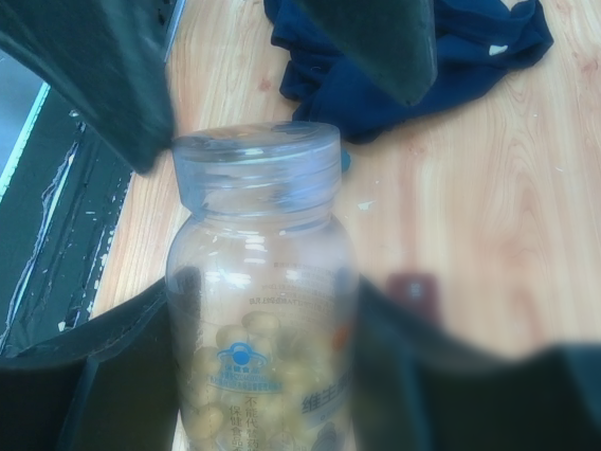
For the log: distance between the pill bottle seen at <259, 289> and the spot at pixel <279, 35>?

36.7 centimetres.

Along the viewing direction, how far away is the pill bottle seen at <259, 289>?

8.9 centimetres.

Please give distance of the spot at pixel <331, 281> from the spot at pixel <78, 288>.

32.6 centimetres.

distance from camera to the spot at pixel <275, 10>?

46.6 centimetres.

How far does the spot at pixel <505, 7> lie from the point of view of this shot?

42.0 centimetres.

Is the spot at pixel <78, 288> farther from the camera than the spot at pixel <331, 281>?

Yes.

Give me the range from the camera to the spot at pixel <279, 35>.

39.7 centimetres.

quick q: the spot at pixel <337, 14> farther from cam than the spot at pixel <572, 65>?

No.

